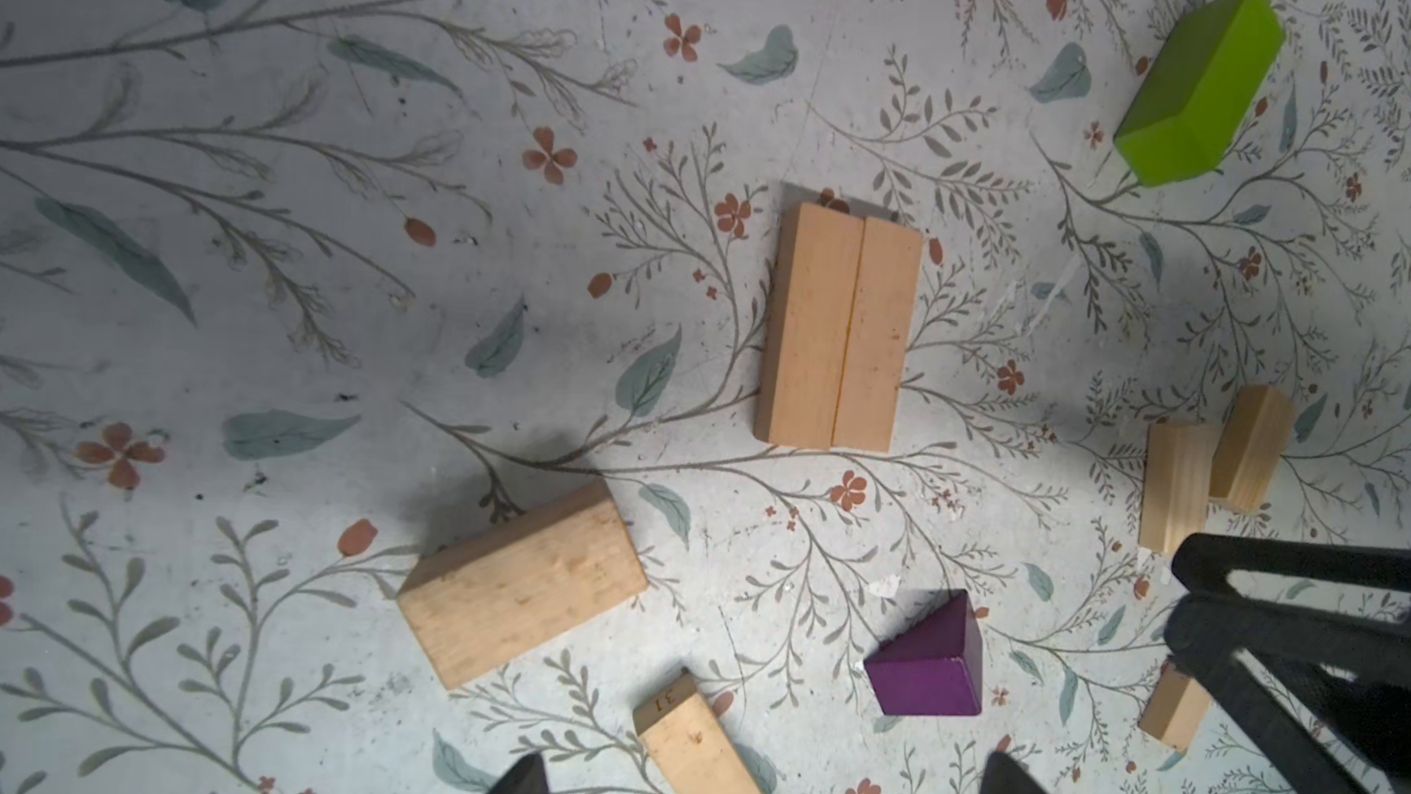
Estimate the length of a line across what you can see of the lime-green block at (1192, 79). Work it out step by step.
Actual size ≈ 4.2 cm
Opposite edges: (1155, 59), (1249, 110)
Apparent size = √((1249 − 1155)² + (110 − 59)²) = 107 px
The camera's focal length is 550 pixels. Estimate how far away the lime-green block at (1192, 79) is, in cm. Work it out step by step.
Distance from the camera = focal length × actual size / apparent size = 550 × 4.2 / 107 = 21.6 cm
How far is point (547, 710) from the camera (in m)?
0.191
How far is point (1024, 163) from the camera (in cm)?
22.5
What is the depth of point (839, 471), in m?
0.216
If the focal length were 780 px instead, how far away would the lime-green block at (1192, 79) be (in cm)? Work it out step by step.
Distance from the camera = focal length × actual size / apparent size = 780 × 4.2 / 107 = 30.6 cm
